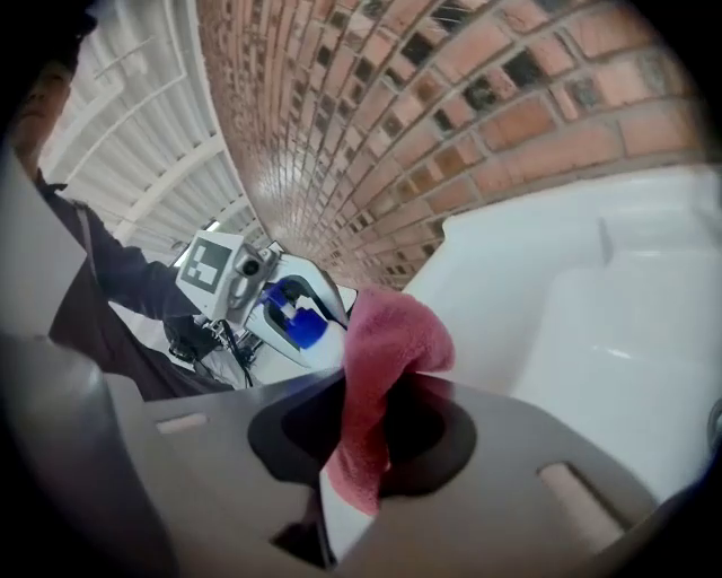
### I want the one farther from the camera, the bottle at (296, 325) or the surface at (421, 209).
the surface at (421, 209)

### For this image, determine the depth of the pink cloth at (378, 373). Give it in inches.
3.1 inches

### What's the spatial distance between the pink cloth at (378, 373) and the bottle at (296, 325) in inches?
2.8 inches

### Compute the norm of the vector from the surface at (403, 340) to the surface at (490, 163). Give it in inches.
12.3 inches

